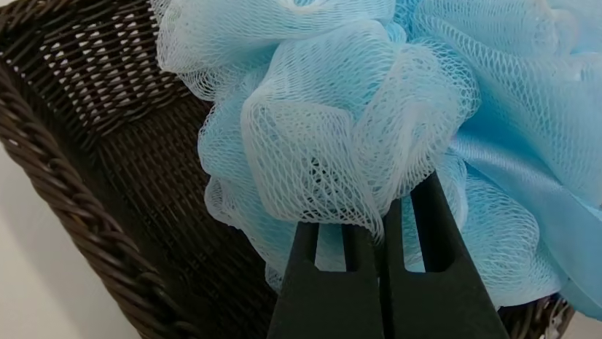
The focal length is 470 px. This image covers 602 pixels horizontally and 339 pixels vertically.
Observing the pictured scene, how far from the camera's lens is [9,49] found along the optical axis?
0.811 ft

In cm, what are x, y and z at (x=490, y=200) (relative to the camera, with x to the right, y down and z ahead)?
(4.6, 0.7, 11.4)

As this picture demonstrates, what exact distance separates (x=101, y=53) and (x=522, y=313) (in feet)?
0.882

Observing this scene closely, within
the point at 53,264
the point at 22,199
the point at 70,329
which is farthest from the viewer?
the point at 22,199

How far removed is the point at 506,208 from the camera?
0.373ft

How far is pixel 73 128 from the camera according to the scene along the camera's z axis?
0.965 feet

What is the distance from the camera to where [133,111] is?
1.080ft

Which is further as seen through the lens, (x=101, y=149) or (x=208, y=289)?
(x=101, y=149)

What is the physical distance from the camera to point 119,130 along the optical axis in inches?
12.78

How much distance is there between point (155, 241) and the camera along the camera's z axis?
0.284m

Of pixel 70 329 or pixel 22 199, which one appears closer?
pixel 70 329

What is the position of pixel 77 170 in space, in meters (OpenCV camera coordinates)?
(-0.093, 0.000, 0.201)

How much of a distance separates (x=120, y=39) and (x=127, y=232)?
0.162 meters

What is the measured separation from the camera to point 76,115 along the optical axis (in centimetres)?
29.7

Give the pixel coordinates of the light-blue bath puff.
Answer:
[404,61]

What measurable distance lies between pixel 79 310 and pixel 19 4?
0.167 m

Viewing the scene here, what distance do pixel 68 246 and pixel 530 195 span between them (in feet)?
0.845

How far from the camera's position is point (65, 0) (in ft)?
0.859
